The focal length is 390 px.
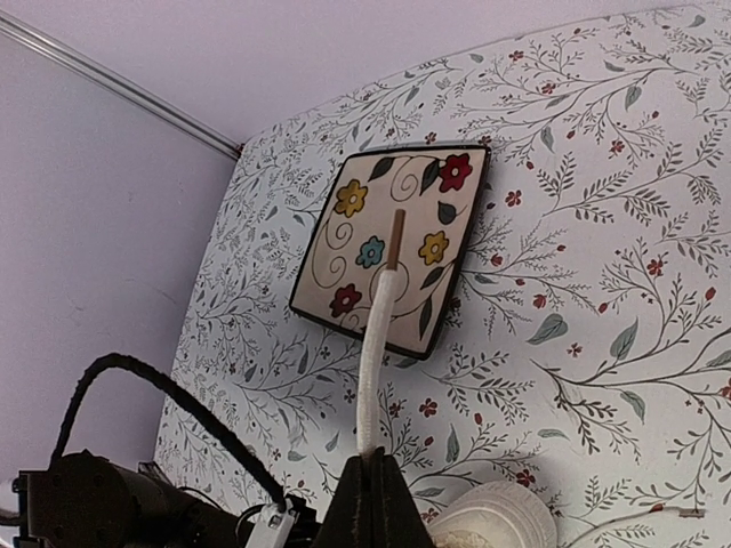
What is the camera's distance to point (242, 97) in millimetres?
654

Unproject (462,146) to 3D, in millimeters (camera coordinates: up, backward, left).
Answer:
(124, -366, -94)

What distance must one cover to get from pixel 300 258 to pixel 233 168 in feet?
1.538

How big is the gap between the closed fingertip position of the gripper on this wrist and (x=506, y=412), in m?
0.216

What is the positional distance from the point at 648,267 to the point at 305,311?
0.345m

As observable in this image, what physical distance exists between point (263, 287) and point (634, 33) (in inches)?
22.37

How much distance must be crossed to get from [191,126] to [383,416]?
0.720 m

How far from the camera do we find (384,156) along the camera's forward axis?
440 millimetres

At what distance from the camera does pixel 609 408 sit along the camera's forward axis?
0.734 ft

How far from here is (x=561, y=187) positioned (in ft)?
0.995

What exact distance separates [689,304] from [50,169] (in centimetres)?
91.5

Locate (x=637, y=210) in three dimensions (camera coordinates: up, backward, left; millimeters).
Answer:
(48, -252, -211)

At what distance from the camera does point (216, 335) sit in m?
0.595

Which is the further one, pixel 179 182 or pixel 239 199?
pixel 179 182

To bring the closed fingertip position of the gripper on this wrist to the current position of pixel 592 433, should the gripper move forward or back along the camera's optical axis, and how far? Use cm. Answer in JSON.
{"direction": "forward", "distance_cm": 13.2}

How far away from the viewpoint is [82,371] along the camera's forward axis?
0.604m

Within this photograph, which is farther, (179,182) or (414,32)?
(179,182)

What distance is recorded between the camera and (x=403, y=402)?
0.337 m

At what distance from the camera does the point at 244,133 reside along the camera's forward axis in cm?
77.6

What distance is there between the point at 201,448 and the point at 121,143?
0.599 m

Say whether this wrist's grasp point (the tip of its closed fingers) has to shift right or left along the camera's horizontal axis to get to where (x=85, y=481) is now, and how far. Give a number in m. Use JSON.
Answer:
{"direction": "left", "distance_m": 0.142}

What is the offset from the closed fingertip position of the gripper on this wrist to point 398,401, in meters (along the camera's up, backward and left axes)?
(-0.065, -0.248, -0.026)

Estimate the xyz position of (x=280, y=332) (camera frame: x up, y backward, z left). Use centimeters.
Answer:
(-7.7, -48.5, 11.1)

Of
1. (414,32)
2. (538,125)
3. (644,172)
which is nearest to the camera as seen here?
(644,172)

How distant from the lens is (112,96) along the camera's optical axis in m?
0.624

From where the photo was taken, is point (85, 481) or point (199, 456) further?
point (199, 456)

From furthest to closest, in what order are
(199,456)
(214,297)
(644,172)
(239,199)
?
(239,199) > (214,297) > (199,456) > (644,172)
